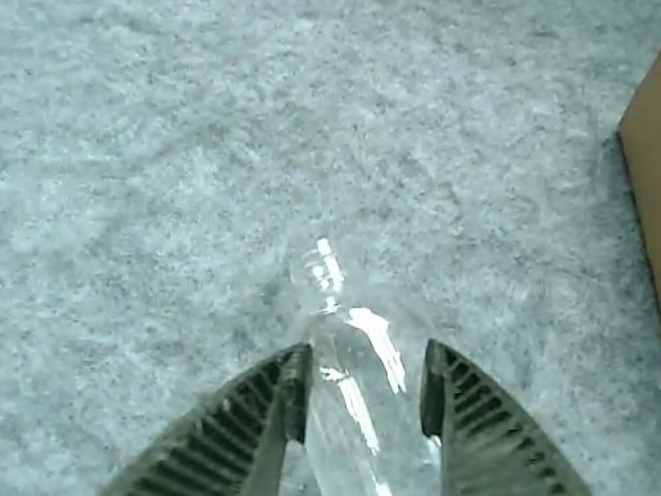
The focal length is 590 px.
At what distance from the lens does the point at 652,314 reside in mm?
178

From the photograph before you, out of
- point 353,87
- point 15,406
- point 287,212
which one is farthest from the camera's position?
point 353,87

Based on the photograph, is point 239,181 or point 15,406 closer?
point 15,406

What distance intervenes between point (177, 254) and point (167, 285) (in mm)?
10

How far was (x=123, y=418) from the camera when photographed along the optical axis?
16.8cm

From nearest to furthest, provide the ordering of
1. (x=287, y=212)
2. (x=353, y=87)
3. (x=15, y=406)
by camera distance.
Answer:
(x=15, y=406), (x=287, y=212), (x=353, y=87)

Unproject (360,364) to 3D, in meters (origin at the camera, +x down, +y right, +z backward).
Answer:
(0.034, 0.009, -0.174)

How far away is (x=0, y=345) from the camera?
178mm

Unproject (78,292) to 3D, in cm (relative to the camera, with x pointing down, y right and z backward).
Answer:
(1.3, -7.5, -18.4)

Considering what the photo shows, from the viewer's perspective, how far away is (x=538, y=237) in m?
0.190

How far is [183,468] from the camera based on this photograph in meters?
0.090

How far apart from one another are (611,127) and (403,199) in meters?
0.081

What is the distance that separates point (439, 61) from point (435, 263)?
0.273ft

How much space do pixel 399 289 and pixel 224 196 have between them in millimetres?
65

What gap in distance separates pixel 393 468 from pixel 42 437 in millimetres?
95

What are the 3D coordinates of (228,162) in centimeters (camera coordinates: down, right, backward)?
(-2.9, -3.5, -20.4)

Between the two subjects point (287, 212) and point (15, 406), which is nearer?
point (15, 406)

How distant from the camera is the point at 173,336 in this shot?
178 millimetres

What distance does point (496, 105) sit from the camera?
21.3cm

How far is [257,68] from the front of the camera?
221 millimetres

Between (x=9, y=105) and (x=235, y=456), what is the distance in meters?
0.175

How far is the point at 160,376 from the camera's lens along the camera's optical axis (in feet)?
0.568

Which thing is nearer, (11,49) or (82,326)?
(82,326)
